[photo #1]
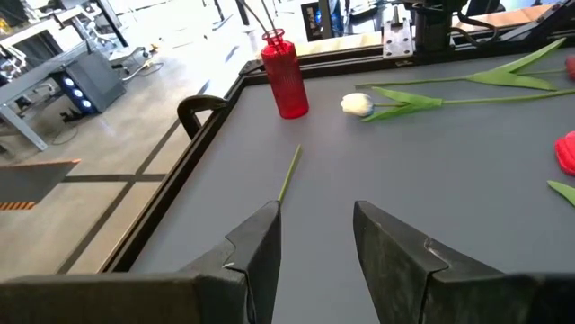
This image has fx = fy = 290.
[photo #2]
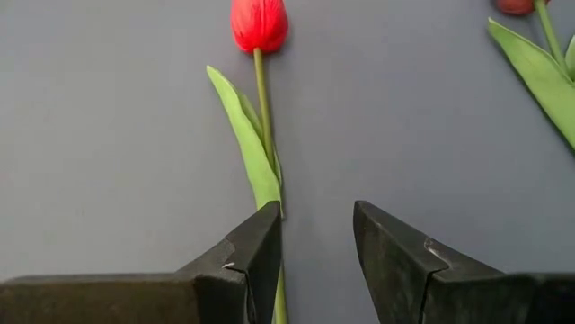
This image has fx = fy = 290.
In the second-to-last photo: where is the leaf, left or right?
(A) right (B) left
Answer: A
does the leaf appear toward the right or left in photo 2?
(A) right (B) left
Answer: A
